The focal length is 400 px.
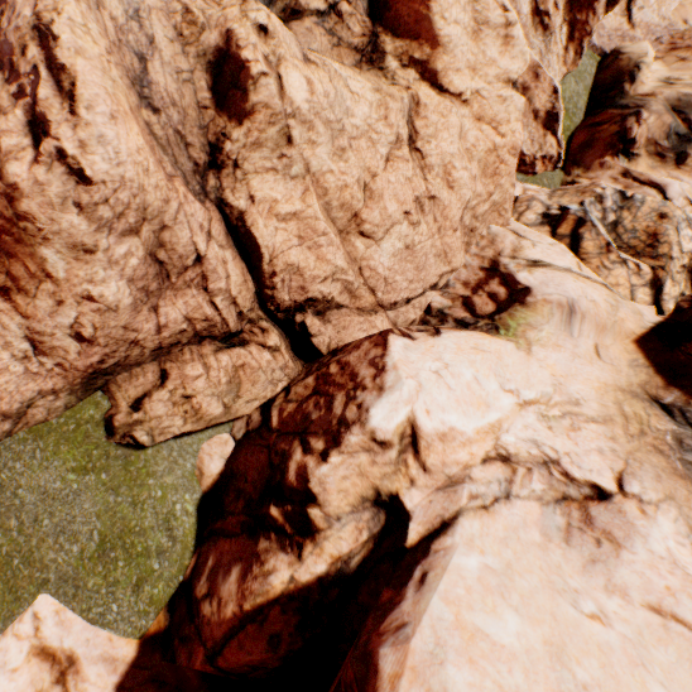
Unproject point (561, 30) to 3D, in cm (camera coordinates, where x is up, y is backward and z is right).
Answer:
(791, -989, 539)

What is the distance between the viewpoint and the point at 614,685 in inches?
148

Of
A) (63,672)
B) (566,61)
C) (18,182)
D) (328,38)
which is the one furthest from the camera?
(566,61)

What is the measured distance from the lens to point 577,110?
10.8 m

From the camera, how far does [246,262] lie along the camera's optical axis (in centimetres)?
709

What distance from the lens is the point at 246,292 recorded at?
701 centimetres

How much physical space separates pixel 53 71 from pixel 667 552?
948 cm

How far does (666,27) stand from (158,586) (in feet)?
62.2

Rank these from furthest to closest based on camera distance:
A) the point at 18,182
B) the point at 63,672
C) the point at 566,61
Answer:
the point at 566,61, the point at 63,672, the point at 18,182

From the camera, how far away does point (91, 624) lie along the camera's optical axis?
18.9 feet

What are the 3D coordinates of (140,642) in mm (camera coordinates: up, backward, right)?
(-4146, -5811, -2891)

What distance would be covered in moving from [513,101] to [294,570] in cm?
884

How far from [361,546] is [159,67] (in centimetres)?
729

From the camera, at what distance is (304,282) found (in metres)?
7.11

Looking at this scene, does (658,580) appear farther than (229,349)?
No

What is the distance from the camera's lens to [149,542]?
20.4 ft

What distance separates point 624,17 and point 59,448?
17932 mm

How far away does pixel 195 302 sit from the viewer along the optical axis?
659 cm

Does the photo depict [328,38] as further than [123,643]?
Yes

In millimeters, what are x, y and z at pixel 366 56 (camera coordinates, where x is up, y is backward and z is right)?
(5417, -7331, 382)

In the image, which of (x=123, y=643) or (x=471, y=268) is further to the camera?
(x=471, y=268)

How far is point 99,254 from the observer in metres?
5.38

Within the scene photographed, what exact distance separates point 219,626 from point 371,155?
7.49 meters
